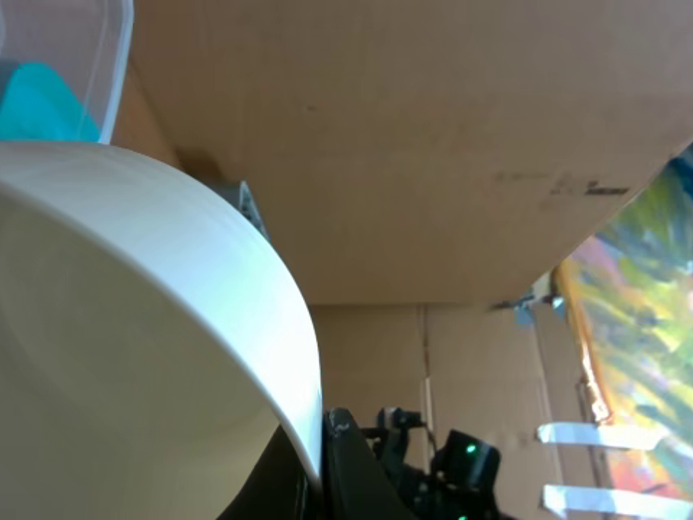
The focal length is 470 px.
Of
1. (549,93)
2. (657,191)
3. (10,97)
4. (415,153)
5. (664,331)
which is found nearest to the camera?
(10,97)

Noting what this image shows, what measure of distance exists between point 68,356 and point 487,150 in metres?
0.656

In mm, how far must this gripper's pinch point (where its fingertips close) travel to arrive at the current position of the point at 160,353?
55

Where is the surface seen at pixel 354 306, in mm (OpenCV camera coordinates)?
(20, 130, 1312)

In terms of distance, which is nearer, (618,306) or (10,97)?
(10,97)

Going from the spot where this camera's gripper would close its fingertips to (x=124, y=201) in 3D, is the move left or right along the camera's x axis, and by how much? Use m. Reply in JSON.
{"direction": "left", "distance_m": 0.028}

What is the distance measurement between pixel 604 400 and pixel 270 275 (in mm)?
1358

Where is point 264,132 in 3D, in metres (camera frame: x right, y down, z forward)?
(-0.114, -0.177, 0.646)

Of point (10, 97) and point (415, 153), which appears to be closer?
point (10, 97)

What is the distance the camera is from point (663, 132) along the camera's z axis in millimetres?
659

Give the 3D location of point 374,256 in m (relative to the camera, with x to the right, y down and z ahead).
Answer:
(0.058, -0.008, 1.006)

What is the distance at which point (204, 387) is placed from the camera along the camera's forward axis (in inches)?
4.87

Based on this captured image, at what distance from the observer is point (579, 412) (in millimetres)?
1209

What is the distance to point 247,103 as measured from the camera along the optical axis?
23.44 inches

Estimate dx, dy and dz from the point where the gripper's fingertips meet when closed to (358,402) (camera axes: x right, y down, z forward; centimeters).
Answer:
(3.7, 33.7, 113.1)

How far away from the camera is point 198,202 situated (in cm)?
8.6

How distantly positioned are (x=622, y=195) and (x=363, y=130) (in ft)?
1.535

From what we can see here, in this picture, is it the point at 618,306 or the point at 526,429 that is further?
the point at 618,306

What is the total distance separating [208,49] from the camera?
523 mm

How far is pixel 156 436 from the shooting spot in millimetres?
130

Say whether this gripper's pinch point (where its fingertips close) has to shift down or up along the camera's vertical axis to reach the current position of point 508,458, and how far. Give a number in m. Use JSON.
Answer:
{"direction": "down", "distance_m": 0.455}

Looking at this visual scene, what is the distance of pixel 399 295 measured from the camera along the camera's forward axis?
1.216 metres

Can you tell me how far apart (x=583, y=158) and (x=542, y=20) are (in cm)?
27.4

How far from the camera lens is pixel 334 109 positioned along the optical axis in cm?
60.9

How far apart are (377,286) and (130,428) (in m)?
1.040

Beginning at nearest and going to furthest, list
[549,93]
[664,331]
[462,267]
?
[549,93] → [462,267] → [664,331]

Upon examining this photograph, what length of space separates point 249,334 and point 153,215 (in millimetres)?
24
